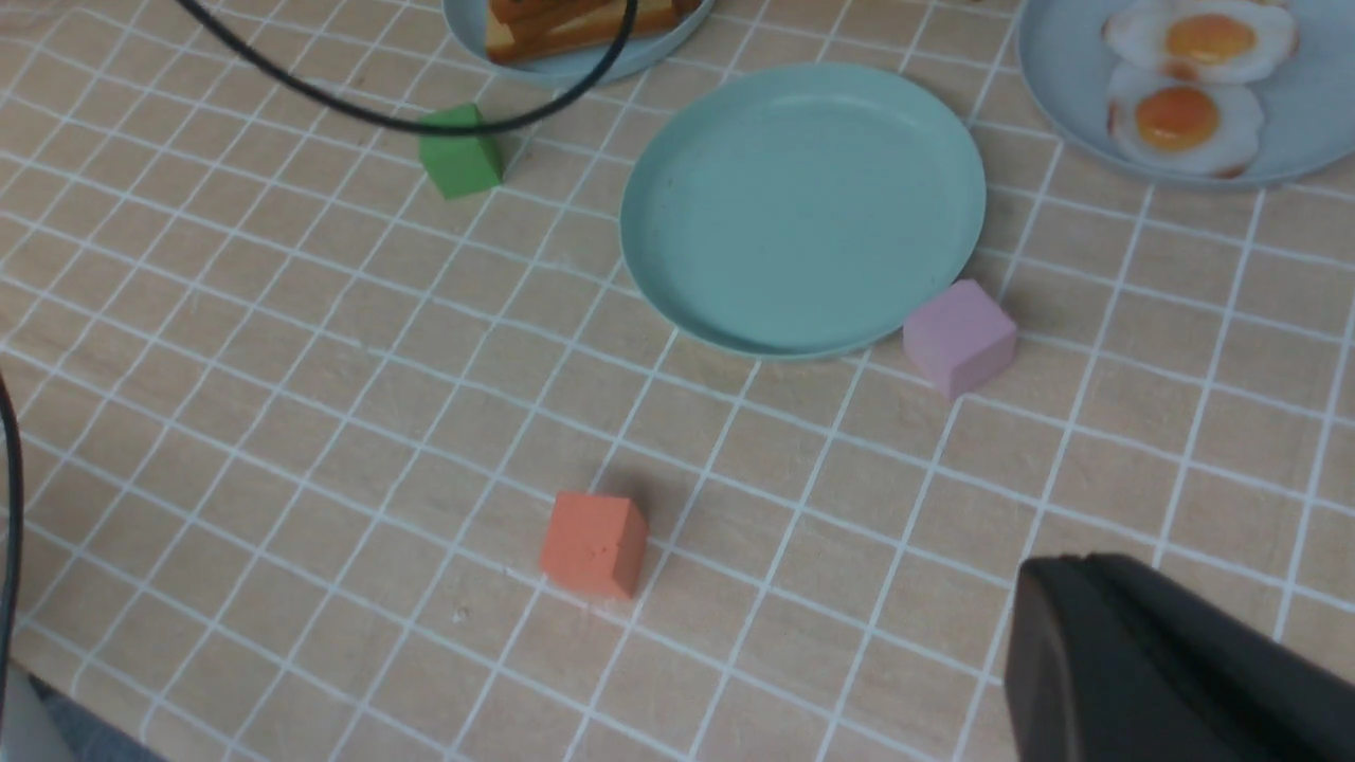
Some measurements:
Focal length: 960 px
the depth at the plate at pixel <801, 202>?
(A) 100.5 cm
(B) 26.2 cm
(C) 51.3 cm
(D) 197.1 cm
C
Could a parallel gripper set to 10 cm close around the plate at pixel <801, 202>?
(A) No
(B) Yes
A
